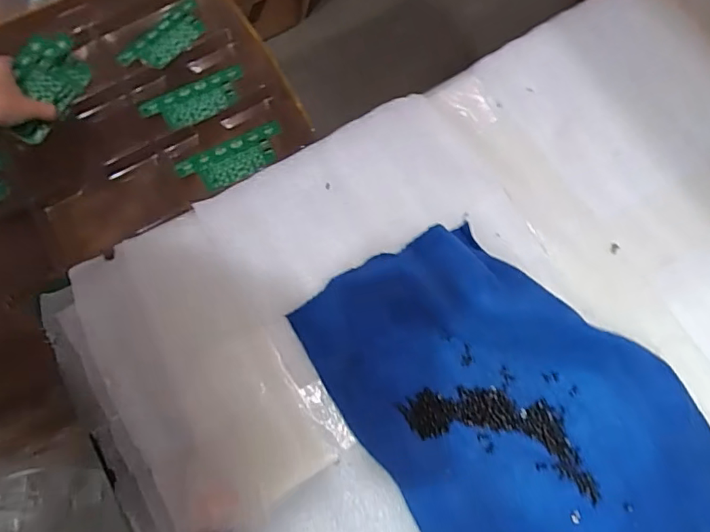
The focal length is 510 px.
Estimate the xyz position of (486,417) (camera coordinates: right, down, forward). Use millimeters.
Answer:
(72, 83, 280)

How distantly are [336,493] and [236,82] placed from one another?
1.788 ft

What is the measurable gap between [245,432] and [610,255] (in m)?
0.243

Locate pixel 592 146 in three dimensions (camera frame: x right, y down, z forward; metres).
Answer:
(0.158, -0.080, 0.339)

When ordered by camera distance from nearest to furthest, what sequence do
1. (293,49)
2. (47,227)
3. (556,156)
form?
(556,156)
(47,227)
(293,49)

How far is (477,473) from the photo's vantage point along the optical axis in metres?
0.274

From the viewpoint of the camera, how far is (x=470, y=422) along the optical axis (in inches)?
11.04

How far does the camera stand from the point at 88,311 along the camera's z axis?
0.986 ft

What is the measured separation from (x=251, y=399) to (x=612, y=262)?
233 mm

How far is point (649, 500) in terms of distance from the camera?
26.8 cm

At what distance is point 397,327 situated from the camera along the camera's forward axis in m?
0.291

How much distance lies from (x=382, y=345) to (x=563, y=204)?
0.488ft

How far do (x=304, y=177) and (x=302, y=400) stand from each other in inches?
5.42

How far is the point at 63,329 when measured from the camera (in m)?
0.297

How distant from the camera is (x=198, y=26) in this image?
2.265ft

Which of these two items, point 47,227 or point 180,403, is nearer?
point 180,403

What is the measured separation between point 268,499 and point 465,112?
0.870 ft

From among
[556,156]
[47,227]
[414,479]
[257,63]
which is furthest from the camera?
[257,63]

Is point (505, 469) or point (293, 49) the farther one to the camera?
point (293, 49)

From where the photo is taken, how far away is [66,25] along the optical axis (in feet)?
2.203

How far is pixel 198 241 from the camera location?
310 mm

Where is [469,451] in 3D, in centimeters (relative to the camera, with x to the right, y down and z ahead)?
(6.3, 10.1, 27.7)

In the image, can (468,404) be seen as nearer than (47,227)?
Yes
